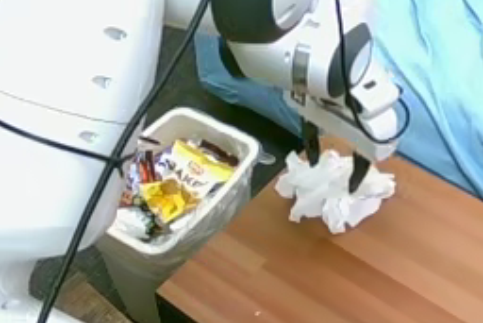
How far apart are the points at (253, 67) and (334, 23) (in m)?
0.11
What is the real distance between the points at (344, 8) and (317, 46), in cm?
6.4
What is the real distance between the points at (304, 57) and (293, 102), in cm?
24.9
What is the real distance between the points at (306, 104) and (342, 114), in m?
0.08
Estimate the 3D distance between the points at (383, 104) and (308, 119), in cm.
17.0
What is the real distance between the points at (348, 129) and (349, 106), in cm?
5.9
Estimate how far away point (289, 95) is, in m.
1.12
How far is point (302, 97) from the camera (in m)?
1.10
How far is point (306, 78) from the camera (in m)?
0.89
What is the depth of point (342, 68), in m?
0.87
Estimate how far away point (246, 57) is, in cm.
90.3
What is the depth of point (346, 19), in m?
0.89
